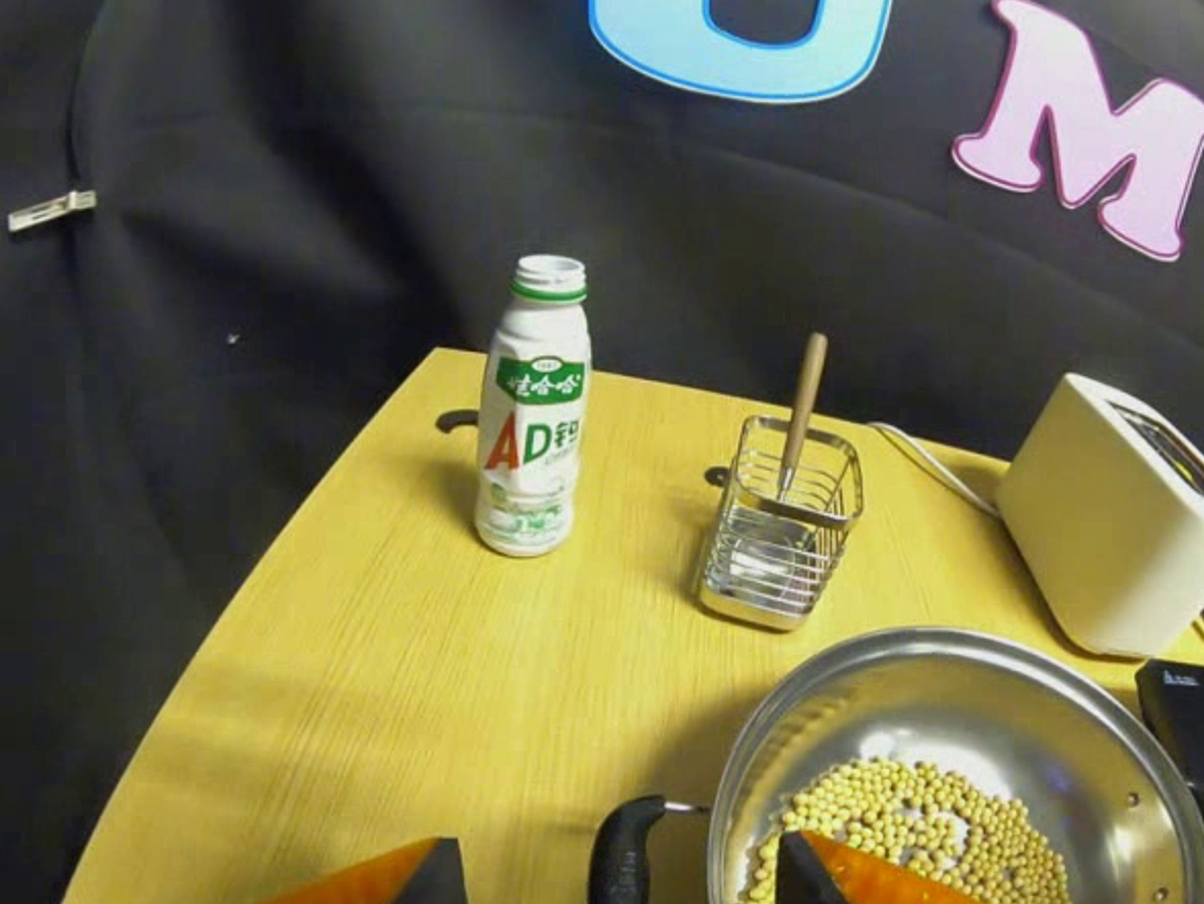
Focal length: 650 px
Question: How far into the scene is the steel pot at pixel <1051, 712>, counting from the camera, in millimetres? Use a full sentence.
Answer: The camera is separated from the steel pot at pixel <1051, 712> by 291 mm.

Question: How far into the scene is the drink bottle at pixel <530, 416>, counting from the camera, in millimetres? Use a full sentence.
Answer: The camera is separated from the drink bottle at pixel <530, 416> by 339 mm.

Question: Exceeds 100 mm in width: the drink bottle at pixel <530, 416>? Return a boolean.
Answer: False

